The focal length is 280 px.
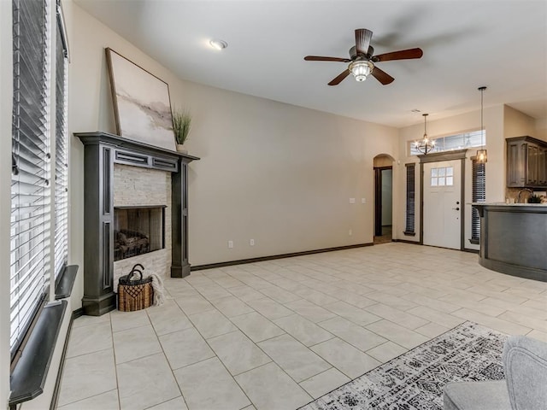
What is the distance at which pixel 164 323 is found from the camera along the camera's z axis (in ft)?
8.89

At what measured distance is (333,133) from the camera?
257 inches

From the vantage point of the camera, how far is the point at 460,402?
0.94 meters

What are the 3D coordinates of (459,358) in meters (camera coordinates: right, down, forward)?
(1.40, 1.16, 2.11)

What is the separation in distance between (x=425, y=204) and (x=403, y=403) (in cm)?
657

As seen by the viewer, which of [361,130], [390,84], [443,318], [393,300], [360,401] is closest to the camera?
[360,401]

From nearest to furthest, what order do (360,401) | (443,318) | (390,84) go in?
(360,401)
(443,318)
(390,84)

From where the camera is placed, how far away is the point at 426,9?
288 centimetres

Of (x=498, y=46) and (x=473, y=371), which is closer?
(x=473, y=371)

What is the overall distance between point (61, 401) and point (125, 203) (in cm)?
225

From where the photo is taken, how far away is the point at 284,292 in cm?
361

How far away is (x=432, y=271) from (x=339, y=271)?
156cm

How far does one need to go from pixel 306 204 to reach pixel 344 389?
4.46 metres

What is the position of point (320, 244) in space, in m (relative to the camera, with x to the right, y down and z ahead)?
(1.07, 0.90, 6.32)

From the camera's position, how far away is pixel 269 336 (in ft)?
8.03

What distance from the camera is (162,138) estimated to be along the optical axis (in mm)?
3971

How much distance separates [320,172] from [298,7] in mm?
3768

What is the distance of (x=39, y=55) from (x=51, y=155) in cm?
58

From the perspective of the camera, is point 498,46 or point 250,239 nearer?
point 498,46

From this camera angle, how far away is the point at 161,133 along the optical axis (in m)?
3.95

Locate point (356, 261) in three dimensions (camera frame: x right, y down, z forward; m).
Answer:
(1.61, 1.10, 5.42)

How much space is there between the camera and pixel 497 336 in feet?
8.05

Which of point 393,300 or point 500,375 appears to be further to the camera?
point 393,300
